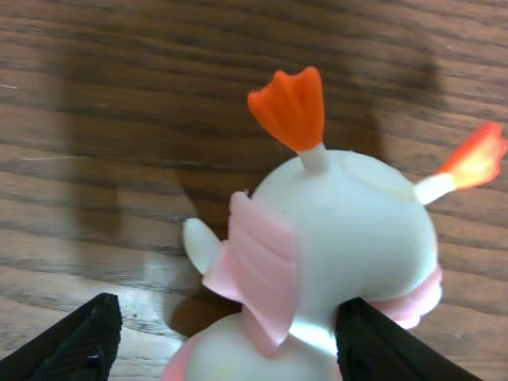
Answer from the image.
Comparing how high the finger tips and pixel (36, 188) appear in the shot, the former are lower.
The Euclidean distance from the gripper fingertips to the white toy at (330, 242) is 3.6 cm.
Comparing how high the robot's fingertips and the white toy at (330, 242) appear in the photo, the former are lower.
